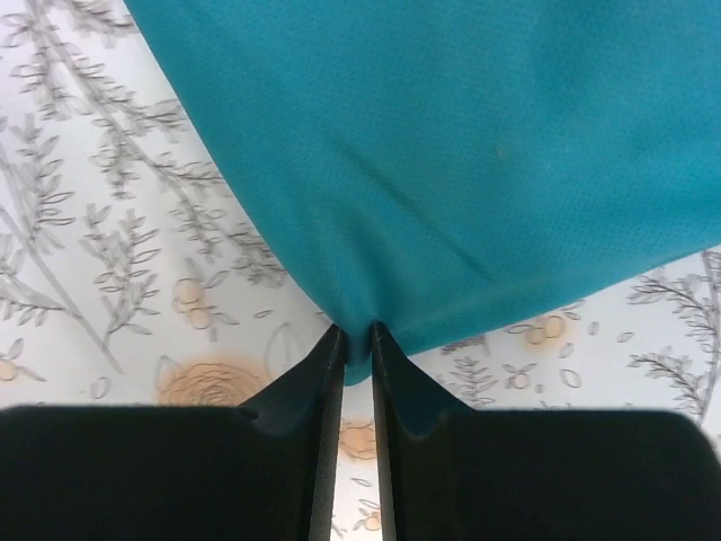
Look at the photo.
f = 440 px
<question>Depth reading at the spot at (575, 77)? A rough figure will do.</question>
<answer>120 millimeters.</answer>
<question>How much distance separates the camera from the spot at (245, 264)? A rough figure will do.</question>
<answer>142 millimeters.</answer>
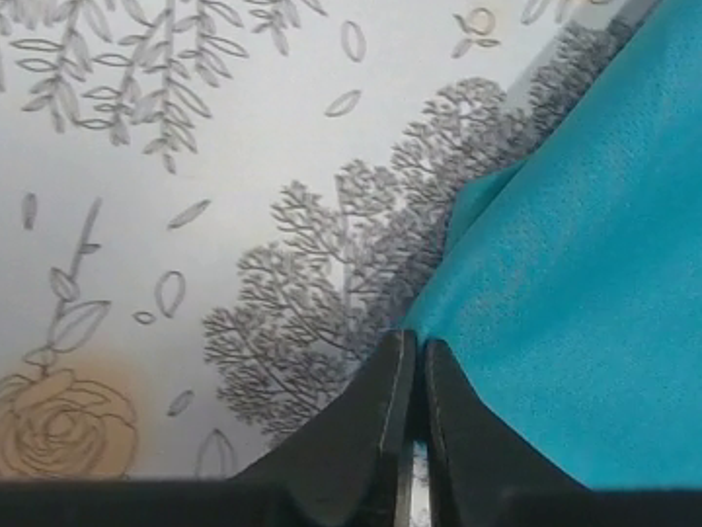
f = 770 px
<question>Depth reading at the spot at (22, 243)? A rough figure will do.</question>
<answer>135 millimeters.</answer>
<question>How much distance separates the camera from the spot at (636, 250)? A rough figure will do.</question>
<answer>177 millimeters.</answer>
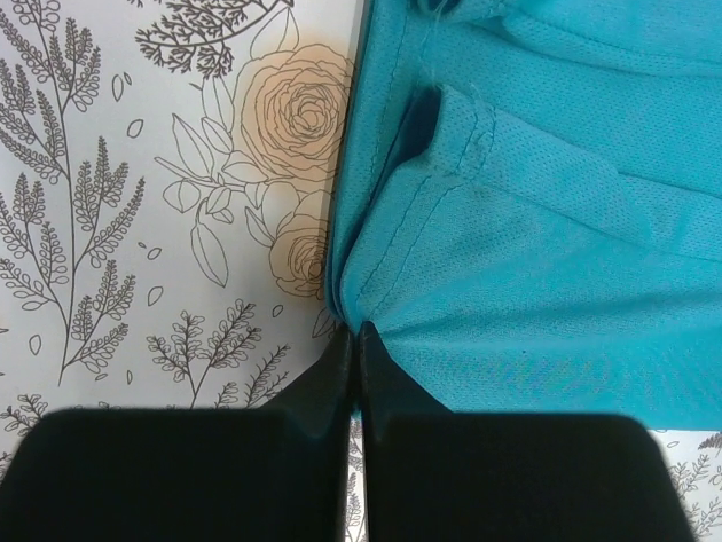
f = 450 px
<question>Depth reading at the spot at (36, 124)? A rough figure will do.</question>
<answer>112 millimeters.</answer>
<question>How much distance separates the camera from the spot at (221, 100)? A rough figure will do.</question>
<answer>120 millimeters.</answer>
